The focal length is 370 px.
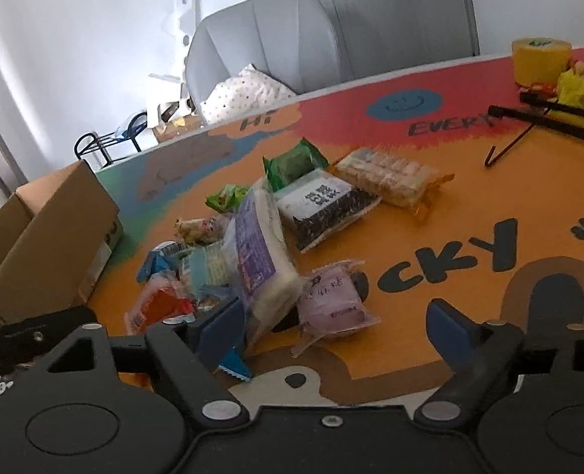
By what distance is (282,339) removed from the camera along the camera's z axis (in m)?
0.233

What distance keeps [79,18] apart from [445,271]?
2.496 meters

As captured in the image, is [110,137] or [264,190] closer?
[264,190]

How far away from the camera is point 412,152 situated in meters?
0.338

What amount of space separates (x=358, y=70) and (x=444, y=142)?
1.754 metres

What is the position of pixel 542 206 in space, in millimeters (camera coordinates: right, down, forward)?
(182, -20, 230)

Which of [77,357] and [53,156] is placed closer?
[77,357]

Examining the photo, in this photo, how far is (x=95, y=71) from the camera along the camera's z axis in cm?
199.0

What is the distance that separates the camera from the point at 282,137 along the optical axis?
1.520 ft

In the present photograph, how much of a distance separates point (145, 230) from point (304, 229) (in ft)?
0.731

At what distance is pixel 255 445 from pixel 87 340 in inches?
2.20

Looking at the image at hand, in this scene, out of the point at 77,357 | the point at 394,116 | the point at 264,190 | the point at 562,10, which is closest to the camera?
the point at 77,357

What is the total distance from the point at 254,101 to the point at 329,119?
0.617m

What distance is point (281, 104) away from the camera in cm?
56.4

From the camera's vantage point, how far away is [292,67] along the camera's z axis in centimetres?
102.8

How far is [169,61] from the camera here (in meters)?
1.925

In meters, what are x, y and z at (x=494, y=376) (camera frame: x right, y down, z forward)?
(0.040, 0.029, 0.064)

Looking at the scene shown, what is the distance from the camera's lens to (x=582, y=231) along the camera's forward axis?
198 mm

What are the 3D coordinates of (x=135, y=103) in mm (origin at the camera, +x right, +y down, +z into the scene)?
(-1013, -823, 2123)

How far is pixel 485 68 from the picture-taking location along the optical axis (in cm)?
44.1

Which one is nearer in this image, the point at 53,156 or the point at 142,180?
the point at 142,180

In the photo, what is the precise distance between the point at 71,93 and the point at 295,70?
1933 mm

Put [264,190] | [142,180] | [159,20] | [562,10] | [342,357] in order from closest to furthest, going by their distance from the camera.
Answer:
[342,357]
[264,190]
[142,180]
[562,10]
[159,20]
